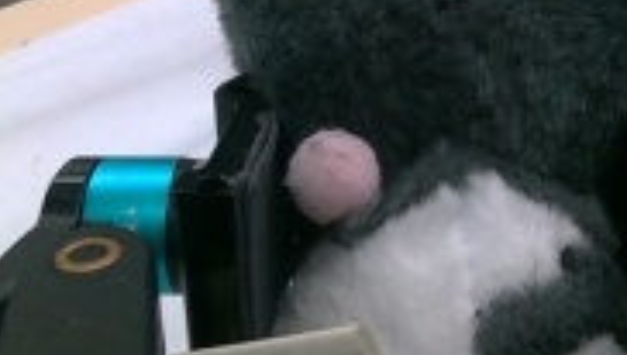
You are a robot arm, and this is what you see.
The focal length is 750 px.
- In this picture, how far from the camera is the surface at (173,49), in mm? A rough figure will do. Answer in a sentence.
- The surface at (173,49) appears at a camera distance of 378 mm.
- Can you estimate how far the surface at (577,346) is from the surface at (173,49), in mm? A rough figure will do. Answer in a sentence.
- The actual distance between the surface at (173,49) and the surface at (577,346) is close to 327 mm.
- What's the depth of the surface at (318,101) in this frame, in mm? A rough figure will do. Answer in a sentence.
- From the viewpoint of this photo, the surface at (318,101) is 84 mm away.
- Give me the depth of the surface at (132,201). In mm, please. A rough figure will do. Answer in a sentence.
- The depth at the surface at (132,201) is 84 mm.
